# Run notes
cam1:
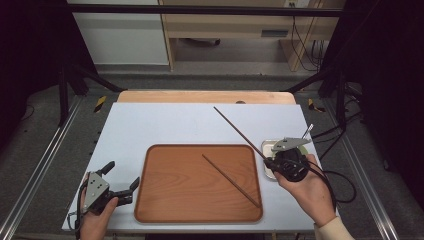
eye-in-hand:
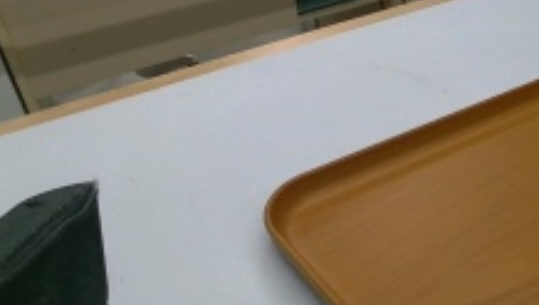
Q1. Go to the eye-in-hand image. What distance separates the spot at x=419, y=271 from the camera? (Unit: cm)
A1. I'd say 20.6 cm.

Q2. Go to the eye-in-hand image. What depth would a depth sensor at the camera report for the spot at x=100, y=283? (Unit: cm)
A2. Its depth is about 8.8 cm.

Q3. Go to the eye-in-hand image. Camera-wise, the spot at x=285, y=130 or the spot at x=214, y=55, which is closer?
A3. It's the spot at x=285, y=130.

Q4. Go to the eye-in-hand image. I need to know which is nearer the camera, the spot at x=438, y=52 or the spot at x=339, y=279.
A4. It's the spot at x=339, y=279.

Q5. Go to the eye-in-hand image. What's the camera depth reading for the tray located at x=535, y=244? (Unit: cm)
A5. Its depth is about 20.7 cm.

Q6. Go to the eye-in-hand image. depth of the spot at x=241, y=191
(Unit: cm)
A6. Around 28.3 cm.

